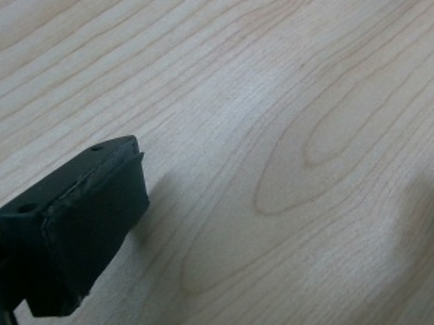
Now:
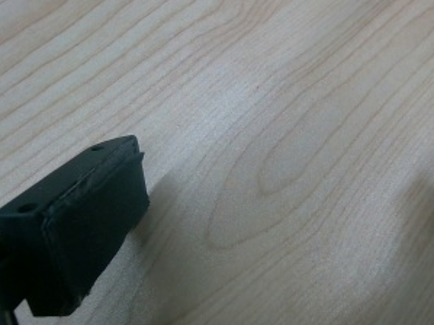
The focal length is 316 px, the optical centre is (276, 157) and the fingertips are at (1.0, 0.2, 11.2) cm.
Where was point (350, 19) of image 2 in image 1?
[392, 4]
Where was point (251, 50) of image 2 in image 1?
[296, 29]
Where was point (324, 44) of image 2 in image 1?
[367, 26]
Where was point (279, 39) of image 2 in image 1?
[322, 21]
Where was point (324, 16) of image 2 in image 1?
[366, 0]
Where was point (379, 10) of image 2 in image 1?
out of view
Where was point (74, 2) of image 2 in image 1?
out of view
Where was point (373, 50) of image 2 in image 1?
[415, 34]
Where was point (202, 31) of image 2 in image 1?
[247, 10]
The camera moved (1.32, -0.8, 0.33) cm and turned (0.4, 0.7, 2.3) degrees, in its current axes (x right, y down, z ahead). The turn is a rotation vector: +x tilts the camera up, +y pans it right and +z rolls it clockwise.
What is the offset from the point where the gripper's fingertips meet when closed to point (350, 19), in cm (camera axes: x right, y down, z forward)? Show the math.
In image 1: (392, 4)
Lens distortion: small
Without the rotation = (392, 4) rotated by (-0.4, -0.7, -2.3) degrees = (381, 3)
Shift in x = 381 - 350 = 31 px
Pixels from centre = 381 - 276 = 105 px
Depth = (focal length * move right - pixels from centre * move ahead) / shift = (316 * 1.32 - 105 * 0.33) / 31 = (417.12 - 34.65) / 31 = 382.47 / 31 = 12.3 cm
Right of the camera = (x - centre x) * depth / focal length = (350 - 276) * 12.3 / 316 = 2.9 cm
Down from the camera = (y - centre y) * depth / focal length = (19 - 157) * 12.3 / 316 = -5.4 cm
Offset = (right, down, depth) - fingertips = (2.9, -5.4, 12.3) - (1.0, 0.2, 11.2) = (1.9, -5.6, 1.1) cm
Between the fingers? no
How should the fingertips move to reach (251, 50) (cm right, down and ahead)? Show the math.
In image 1: (296, 29)
Lens distortion: small
Without the rotation = (296, 29) rotated by (-0.4, -0.7, -2.3) degrees = (287, 31)
Shift in x = 287 - 251 = 36 px
Pixels from centre = 287 - 276 = 11 px
Depth = (focal length * move right - pixels from centre * move ahead) / shift = (316 * 1.32 - 11 * 0.33) / 36 = (417.12 - 3.63) / 36 = 413.49 / 36 = 11.5 cm
Right of the camera = (x - centre x) * depth / focal length = (251 - 276) * 11.5 / 316 = -0.9 cm
Down from the camera = (y - centre y) * depth / focal length = (50 - 157) * 11.5 / 316 = -3.9 cm
Offset = (right, down, depth) - fingertips = (-0.9, -3.9, 11.5) - (1.0, 0.2, 11.2) = (-1.9, -4.1, 0.3) cm
Between the fingers? no
